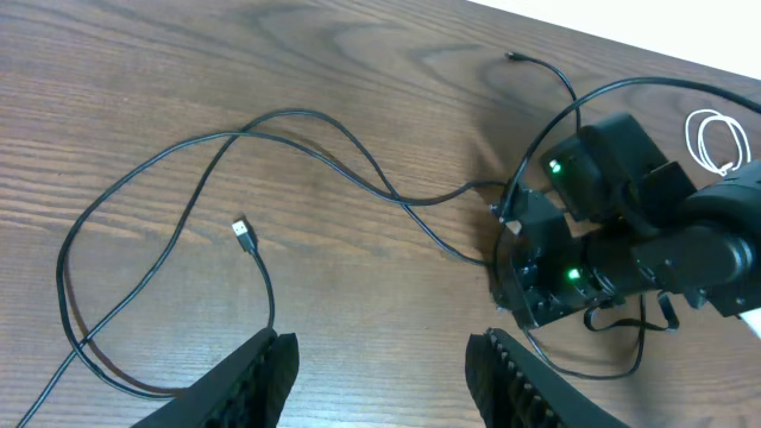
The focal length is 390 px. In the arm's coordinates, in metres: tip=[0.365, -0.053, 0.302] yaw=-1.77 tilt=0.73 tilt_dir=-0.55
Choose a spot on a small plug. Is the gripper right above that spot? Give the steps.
Small plug: at (241, 227)
Going straight down, the gripper lands at: (290, 311)
Gap right in the picture ≈ -0.052 m
Gap up in the picture ≈ 0.080 m
Picture right, in the arm's axes = (cos(yaw), sin(yaw)) = (cos(-1.77), sin(-1.77)) = (-0.198, -0.980)
Picture up, in the arm's axes = (-sin(yaw), cos(yaw)) = (0.980, -0.198)
Move = gap right · picture right + gap up · picture up = -0.052 · (-0.198, -0.980) + 0.080 · (0.980, -0.198) = (0.089, 0.035) m
Goal = tip + move = (0.365, -0.053) + (0.089, 0.035) = (0.454, -0.018) m
Distance to move = √(0.089² + 0.035²) = 0.096 m
Lined up (within 0.02 m)? 0.096 ≥ 0.02, so no
